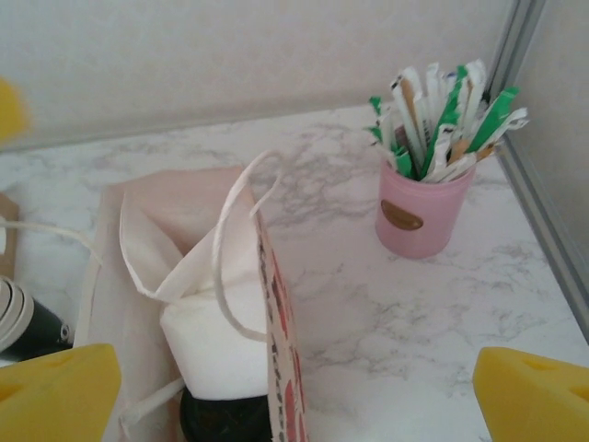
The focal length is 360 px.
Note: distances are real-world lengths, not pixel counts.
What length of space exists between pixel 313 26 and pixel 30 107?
58.2cm

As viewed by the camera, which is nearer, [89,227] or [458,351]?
[458,351]

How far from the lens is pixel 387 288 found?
482mm

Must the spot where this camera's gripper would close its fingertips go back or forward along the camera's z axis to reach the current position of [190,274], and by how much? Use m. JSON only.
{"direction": "forward", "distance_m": 0.188}

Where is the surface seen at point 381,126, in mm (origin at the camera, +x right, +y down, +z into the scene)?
(90, -101, 375)

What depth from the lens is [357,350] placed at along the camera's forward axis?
44.2 centimetres

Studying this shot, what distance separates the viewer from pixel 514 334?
1.398ft

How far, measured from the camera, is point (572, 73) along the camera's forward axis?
0.500 meters

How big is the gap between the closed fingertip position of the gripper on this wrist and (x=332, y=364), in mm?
371

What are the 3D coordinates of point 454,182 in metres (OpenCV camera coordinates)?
(0.166, -0.043, 0.374)

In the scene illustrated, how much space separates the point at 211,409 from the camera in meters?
0.289

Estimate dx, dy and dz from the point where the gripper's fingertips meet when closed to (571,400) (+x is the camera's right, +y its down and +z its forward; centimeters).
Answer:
(4.8, -0.5, -3.0)

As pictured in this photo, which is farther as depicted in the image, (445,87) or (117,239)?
(445,87)

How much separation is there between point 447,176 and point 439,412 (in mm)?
256

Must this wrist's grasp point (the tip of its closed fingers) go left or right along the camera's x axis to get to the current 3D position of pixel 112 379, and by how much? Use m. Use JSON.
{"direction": "left", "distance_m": 0.047}

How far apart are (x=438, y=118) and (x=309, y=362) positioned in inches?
12.75

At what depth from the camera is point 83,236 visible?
1.997ft

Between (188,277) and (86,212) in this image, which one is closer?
(188,277)

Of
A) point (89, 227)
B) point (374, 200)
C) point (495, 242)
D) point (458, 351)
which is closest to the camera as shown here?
point (458, 351)

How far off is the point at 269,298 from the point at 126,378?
4.67 inches

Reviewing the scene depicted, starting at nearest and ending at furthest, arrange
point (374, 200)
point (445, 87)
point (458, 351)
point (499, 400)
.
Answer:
point (499, 400)
point (445, 87)
point (458, 351)
point (374, 200)

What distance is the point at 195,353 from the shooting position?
0.926 ft

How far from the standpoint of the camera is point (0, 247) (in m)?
0.590

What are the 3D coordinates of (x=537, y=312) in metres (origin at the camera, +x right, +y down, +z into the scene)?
(0.296, 0.108, 0.437)

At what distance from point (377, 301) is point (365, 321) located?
3.2 cm

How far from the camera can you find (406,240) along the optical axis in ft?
1.542

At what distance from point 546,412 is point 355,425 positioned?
378 mm
